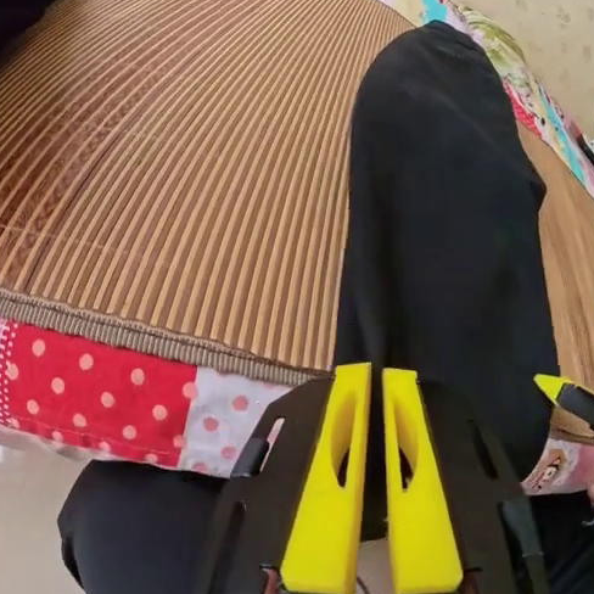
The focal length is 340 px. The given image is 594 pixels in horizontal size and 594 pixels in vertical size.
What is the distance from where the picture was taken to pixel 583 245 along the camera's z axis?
655 mm

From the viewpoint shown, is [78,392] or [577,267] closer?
[78,392]

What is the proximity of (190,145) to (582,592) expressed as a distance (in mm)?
821

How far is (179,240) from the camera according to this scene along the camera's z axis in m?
0.235

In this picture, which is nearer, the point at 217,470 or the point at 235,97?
the point at 217,470

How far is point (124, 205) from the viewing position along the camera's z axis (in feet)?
0.758

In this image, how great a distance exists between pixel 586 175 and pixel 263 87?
1307 mm

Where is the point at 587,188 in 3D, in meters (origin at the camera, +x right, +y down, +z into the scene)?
(0.971, -0.452, 0.911)

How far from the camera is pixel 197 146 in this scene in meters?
0.276

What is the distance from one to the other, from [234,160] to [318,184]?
0.076m

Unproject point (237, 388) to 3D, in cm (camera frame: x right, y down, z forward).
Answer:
(-3.8, 5.6, 21.1)

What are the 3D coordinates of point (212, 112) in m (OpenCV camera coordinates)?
(-0.083, -0.170, 0.301)

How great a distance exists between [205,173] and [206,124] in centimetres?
6.1

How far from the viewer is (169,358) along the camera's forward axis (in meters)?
0.200

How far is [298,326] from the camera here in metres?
0.239

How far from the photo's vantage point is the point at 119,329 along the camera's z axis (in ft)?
0.639

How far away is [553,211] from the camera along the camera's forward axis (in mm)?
620

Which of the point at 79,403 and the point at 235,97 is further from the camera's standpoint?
the point at 235,97

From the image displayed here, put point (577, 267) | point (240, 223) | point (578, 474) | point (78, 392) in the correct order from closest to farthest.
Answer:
1. point (78, 392)
2. point (240, 223)
3. point (578, 474)
4. point (577, 267)

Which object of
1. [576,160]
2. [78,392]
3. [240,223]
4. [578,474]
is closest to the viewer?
[78,392]

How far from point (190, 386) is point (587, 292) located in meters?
0.753

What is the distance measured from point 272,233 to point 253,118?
13.5 centimetres

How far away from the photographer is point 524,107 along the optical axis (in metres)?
0.886
